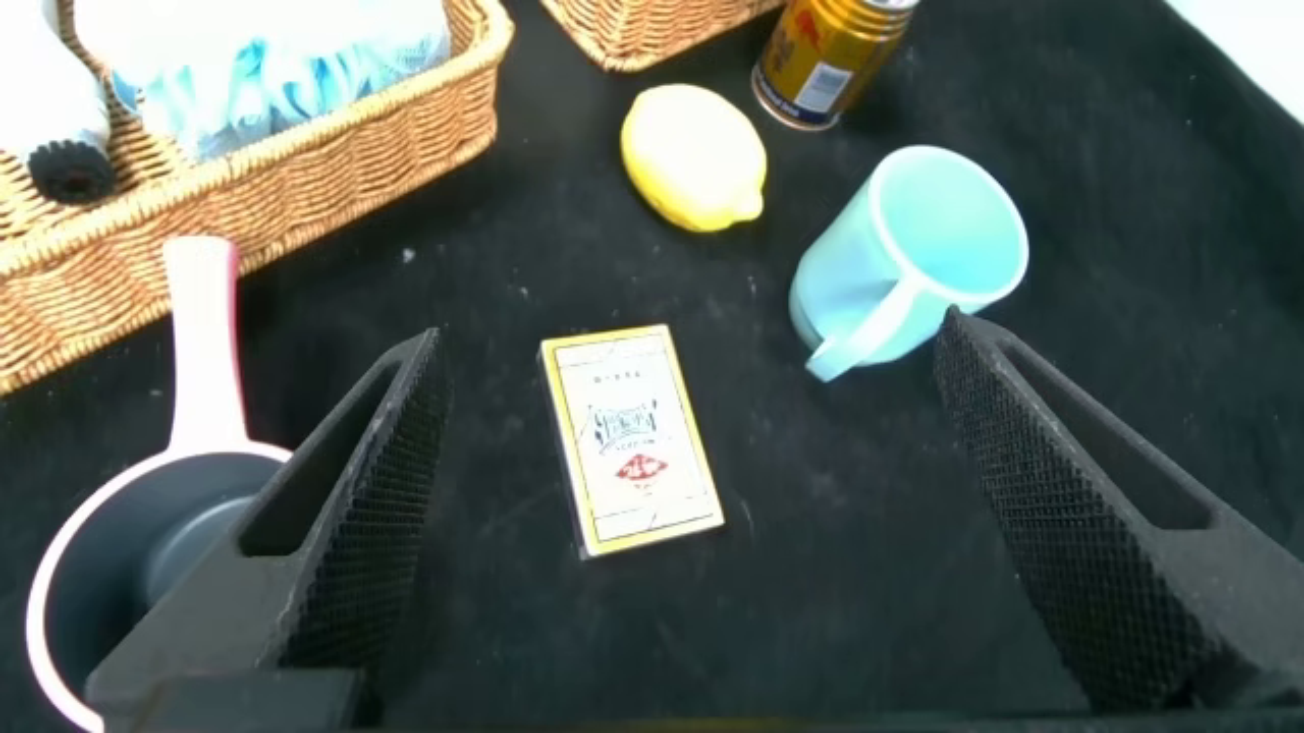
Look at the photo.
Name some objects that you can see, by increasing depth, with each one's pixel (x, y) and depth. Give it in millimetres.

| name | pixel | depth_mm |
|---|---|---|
| pink frying pan | [121, 550] | 218 |
| wicker basket | [74, 279] | 229 |
| blue white plastic package | [225, 78] | 238 |
| white yellow card box | [636, 465] | 285 |
| light blue mug | [930, 231] | 325 |
| yellow lemon | [689, 153] | 325 |
| gold beverage can | [820, 55] | 375 |

